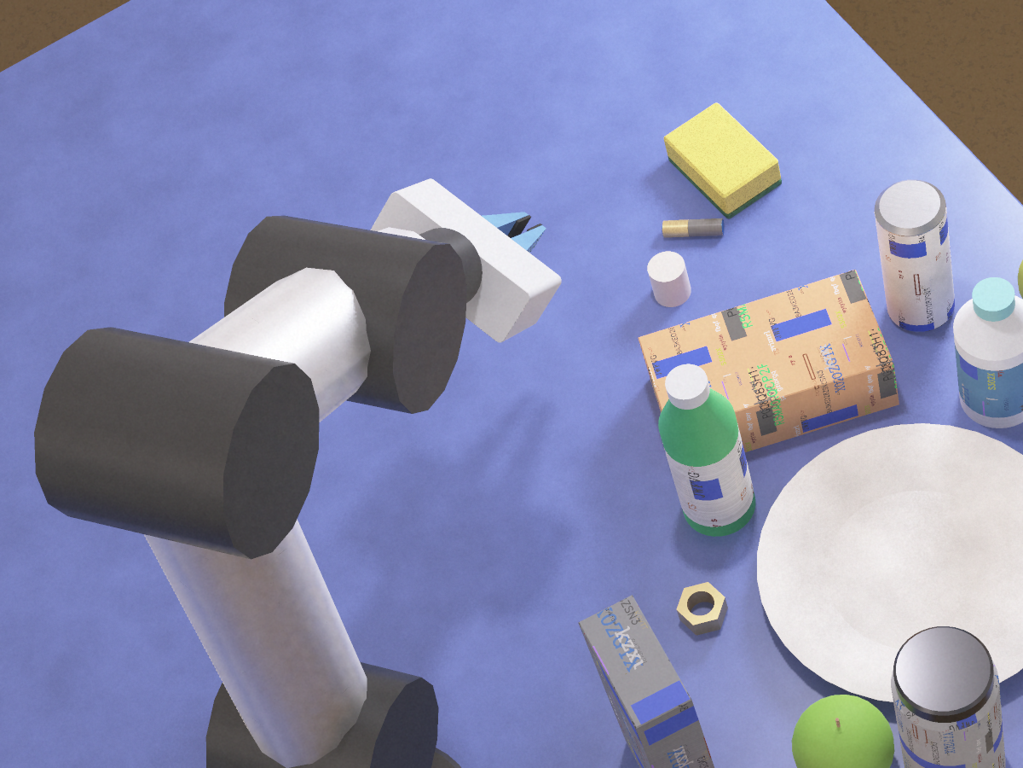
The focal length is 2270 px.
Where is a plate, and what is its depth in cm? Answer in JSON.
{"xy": [896, 551], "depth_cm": 167.8}
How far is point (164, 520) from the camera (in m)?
1.201
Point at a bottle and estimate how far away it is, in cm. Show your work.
Pixel: (705, 454)
Endpoints: (667, 460), (741, 439)
Apparent span = sqrt((741 - 667)**2 + (460 - 439)**2) = 77 px
Real span ~ 5.6 cm
Depth = focal length * real span / apparent span = 2270 * 5.6 / 77 = 165.1 cm
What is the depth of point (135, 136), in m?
2.085
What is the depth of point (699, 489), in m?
1.666
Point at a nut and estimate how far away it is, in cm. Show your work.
Pixel: (699, 596)
Endpoints: (677, 615), (725, 602)
Apparent span = sqrt((725 - 677)**2 + (615 - 602)**2) = 50 px
Real span ~ 3.6 cm
Depth = focal length * real span / apparent span = 2270 * 3.6 / 50 = 163.4 cm
